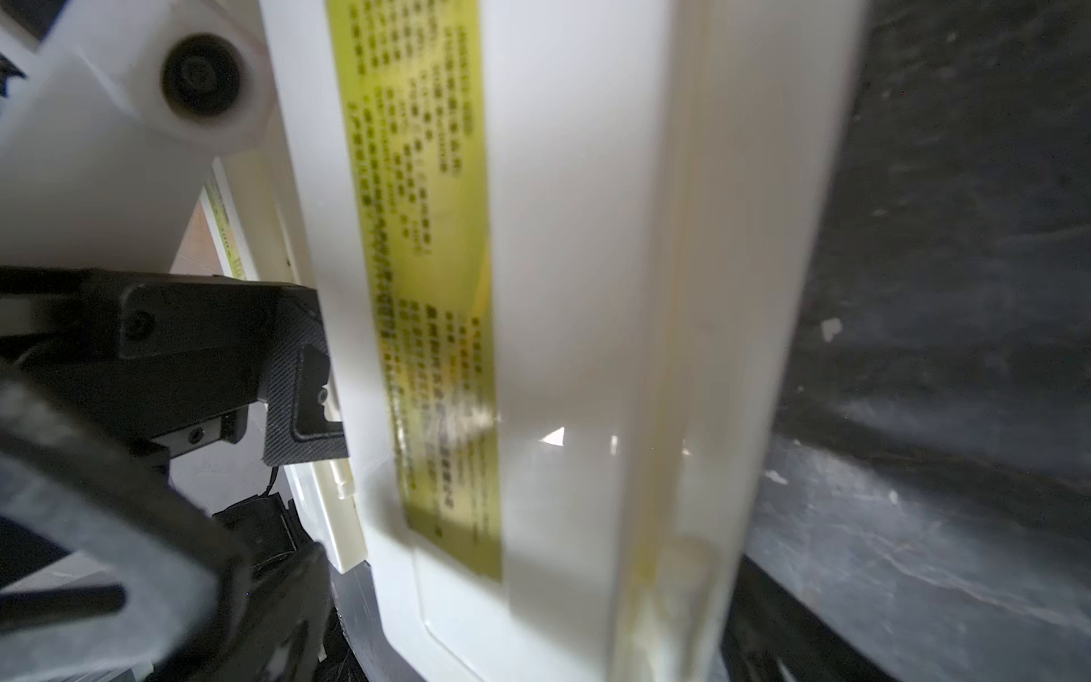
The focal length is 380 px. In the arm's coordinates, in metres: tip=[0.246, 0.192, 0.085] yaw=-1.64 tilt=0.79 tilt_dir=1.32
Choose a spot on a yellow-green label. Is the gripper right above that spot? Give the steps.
Yellow-green label: pixel (407, 46)
Where the gripper would land: (533, 559)
Error right in the picture ≈ -0.010 m
Error up in the picture ≈ 0.099 m
Picture right, in the arm's axes = (cos(yaw), sin(yaw)) = (cos(-1.64), sin(-1.64)) = (-0.069, -0.998)
Picture up, in the arm's axes = (-sin(yaw), cos(yaw)) = (0.998, -0.069)
Move = error right * picture right + error up * picture up = -0.010 * (-0.069, -0.998) + 0.099 * (0.998, -0.069) = (0.099, 0.003) m
Target = tip + move = (0.246, 0.192) + (0.099, 0.003) = (0.345, 0.195) m
Length of the move = sqrt(0.099^2 + 0.003^2) = 0.099 m
Lined up (within 0.02 m)? 0.099 >= 0.02, so no
